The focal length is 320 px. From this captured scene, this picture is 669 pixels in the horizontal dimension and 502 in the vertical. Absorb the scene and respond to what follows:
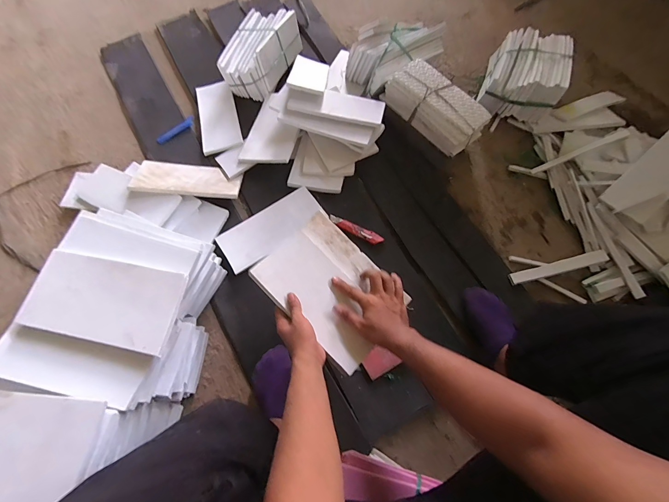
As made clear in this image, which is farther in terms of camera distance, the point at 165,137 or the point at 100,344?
the point at 165,137

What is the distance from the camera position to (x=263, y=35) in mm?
993

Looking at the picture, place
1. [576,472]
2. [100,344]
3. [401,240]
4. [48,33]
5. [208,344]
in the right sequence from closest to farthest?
[576,472]
[100,344]
[208,344]
[401,240]
[48,33]

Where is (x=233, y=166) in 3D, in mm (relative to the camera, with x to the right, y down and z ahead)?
(-294, -247, 931)

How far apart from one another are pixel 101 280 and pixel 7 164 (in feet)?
2.50

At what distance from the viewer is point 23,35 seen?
45.30 inches

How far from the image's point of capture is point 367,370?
0.73 metres

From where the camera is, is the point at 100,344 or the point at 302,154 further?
the point at 302,154

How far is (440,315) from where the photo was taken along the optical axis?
2.601 feet

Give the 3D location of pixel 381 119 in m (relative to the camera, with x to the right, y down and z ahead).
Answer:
(0.126, -0.356, 0.866)

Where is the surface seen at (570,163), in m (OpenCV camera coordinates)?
(0.657, -0.244, 0.890)

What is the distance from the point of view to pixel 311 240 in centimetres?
66.1

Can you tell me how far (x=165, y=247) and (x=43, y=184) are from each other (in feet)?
2.21

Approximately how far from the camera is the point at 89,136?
3.296 ft

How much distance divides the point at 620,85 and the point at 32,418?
166.1 cm

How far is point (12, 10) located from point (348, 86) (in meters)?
1.31

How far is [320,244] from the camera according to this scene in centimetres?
66.3

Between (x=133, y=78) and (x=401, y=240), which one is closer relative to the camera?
(x=401, y=240)

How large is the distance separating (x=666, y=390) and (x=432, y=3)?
1.36 m

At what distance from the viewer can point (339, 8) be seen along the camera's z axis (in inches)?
47.66

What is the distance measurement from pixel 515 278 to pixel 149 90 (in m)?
1.24

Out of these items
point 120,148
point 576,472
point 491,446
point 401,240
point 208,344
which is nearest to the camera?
point 576,472

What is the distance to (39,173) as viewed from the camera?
0.95 m
